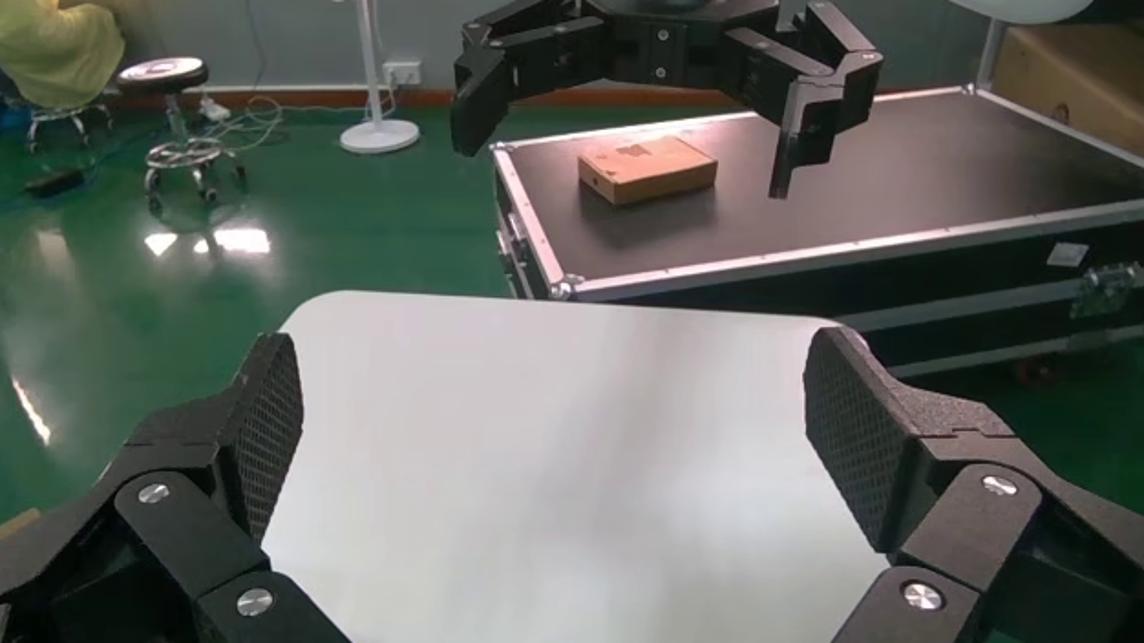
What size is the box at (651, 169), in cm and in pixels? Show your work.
True span ≈ 27.0 cm
Edges: (582, 181), (712, 159)
Apparent span = √((712 − 582)² + (181 − 159)²) = 132 px
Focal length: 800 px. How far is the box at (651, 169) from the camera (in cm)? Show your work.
Depth = focal length × true span ÷ apparent span = 800 × 27.0 ÷ 132 = 163.6 cm
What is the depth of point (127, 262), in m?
2.570
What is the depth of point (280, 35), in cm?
362.2
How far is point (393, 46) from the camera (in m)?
3.535
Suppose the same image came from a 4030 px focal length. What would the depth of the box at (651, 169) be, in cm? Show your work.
Depth = focal length × true span ÷ apparent span = 4030 × 27.0 ÷ 132 = 824.3 cm
